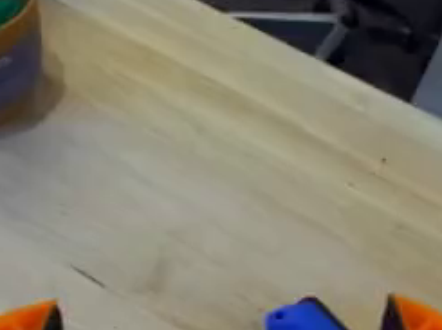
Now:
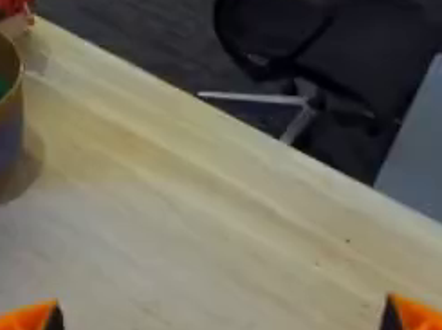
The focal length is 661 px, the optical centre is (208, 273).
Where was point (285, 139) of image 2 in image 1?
[319, 57]
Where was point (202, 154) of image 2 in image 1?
[229, 72]
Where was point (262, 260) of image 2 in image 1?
[293, 182]
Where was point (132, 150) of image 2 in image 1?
[156, 70]
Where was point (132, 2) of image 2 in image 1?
out of view
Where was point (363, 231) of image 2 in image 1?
[400, 150]
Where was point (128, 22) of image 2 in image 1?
out of view
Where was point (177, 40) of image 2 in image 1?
out of view
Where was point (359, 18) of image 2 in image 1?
out of view
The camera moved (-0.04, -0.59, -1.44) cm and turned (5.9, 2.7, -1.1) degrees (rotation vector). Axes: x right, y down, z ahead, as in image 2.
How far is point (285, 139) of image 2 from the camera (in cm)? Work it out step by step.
Same point in image 1: (319, 57)
Lens distortion: small
With the camera's turn undone = (319, 57) rotated by (-5.9, -2.7, 1.1) degrees = (288, 133)
Shift in y = 133 − 139 = -6 px, too small to triangulate
Depth ≈ 181.1 cm
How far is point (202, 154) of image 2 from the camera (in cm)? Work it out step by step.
Same point in image 1: (229, 72)
Lens distortion: small
With the camera's turn undone = (229, 72) rotated by (-5.9, -2.7, 1.1) degrees = (201, 145)
Shift in y = 145 − 154 = -9 px, too small to triangulate
Depth ≈ 62.8 cm
